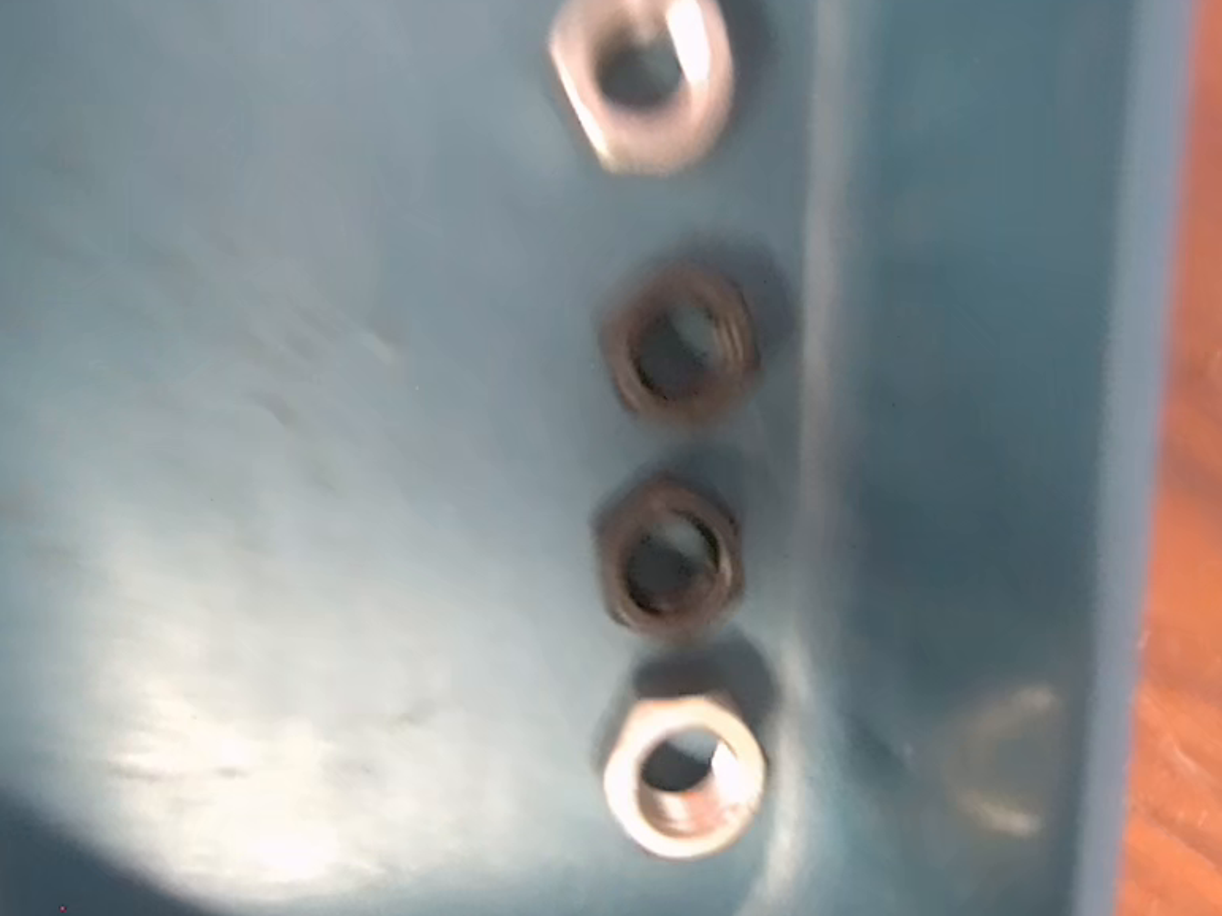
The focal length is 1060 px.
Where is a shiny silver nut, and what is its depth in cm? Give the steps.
Position in the image: (639, 34)
Endpoints: (563, 91), (726, 30)
Span in pixels = √((726 − 563)² + (91 − 30)²) = 174 px
Real span ≈ 2.6 cm
Distance = focal length × real span ÷ span in pixels = 1060 × 2.6 ÷ 174 = 15.8 cm
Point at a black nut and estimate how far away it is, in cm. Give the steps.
Position in the image: (671, 536)
Endpoints: (601, 567), (740, 552)
Span in pixels = √((740 − 601)² + (567 − 552)²) = 140 px
Real span ≈ 2.2 cm
Distance = focal length × real span ÷ span in pixels = 1060 × 2.2 ÷ 140 = 16.7 cm
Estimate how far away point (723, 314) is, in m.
0.166
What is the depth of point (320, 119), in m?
0.165
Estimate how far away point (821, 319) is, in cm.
17.1
